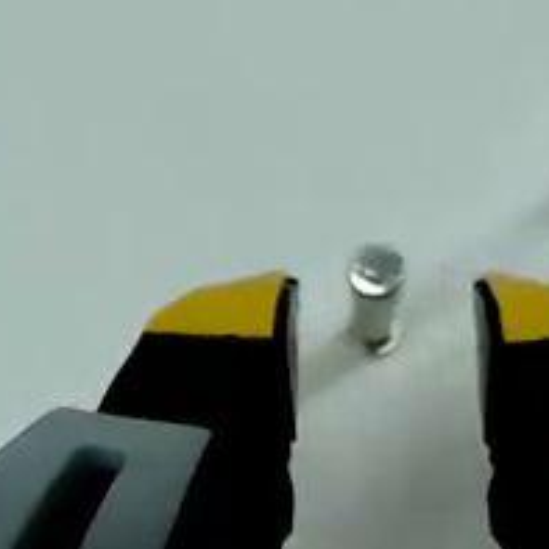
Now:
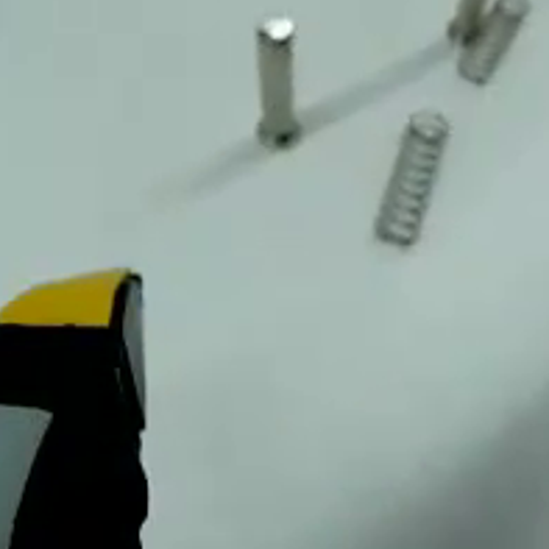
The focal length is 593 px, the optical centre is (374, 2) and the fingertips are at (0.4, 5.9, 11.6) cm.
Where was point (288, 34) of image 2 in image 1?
[389, 290]
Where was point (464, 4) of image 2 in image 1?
out of view
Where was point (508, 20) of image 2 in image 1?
out of view
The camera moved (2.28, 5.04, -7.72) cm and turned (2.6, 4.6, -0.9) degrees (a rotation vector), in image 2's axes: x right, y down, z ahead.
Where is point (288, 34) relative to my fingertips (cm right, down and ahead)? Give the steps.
Match in image 1: (389, 290)
Lens distortion: large, but it has little effect on this depth
With the camera's turn undone = (389, 290) rotated by (-2.6, -4.6, 0.9) degrees = (336, 324)
Shift in y = 324 - 34 = 290 px
Pixels from centre = 324 - 2 = 322 px
Depth = (focal length × move down - pixels from centre × move ahead) / shift = (593 × 5.04 - 322 × (-7.72)) / 290 = (2988.72 - (-2485.84)) / 290 = 5474.56 / 290 = 18.9 cm
Right of the camera = (x - centre x) × depth / focal length = (288 - 374) × 18.9 / 593 = -2.7 cm
Down from the camera = (y - centre y) × depth / focal length = (34 - 2) × 18.9 / 593 = 1.0 cm
Offset = (right, down, depth) - fingertips = (-2.7, 1.0, 18.9) - (0.4, 5.9, 11.6) = (-3.1, -4.9, 7.3) cm
Between the fingers? no
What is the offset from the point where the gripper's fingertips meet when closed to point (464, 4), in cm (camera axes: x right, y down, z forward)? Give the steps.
Match in image 1: out of view, so can't triangulate
Depth ≈ 25.7 cm
Right of the camera = (x - centre x) × depth / focal length = (464 - 374) × 25.7 / 593 = 3.9 cm
Down from the camera = (y - centre y) × depth / focal length = (4 - 2) × 25.7 / 593 = 0.1 cm
Offset = (right, down, depth) - fingertips = (3.9, 0.1, 25.7) - (0.4, 5.9, 11.6) = (3.5, -5.8, 14.1) cm
Between the fingers? no
